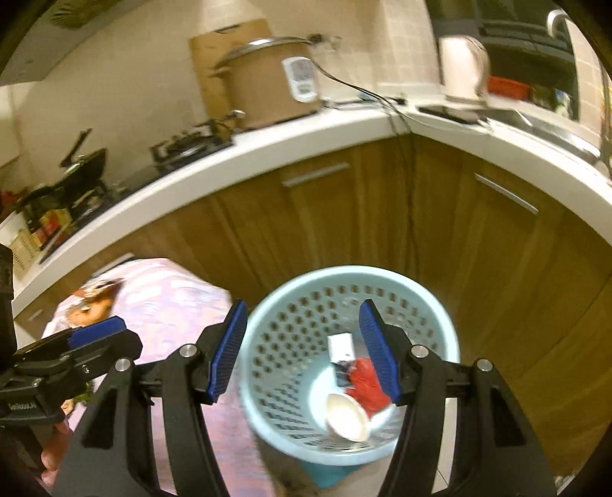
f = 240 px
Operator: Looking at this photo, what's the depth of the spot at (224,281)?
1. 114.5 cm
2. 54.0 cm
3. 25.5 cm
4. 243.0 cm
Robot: 2
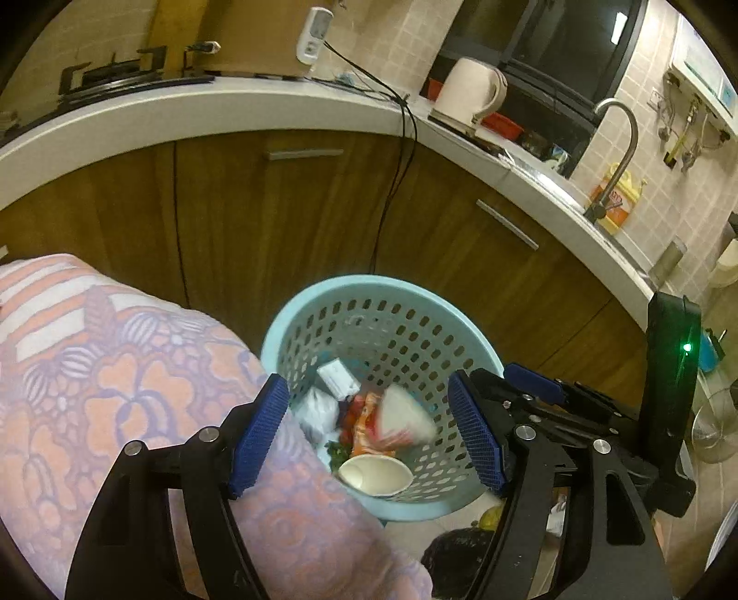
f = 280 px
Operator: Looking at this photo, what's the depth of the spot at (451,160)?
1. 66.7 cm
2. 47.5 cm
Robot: 2
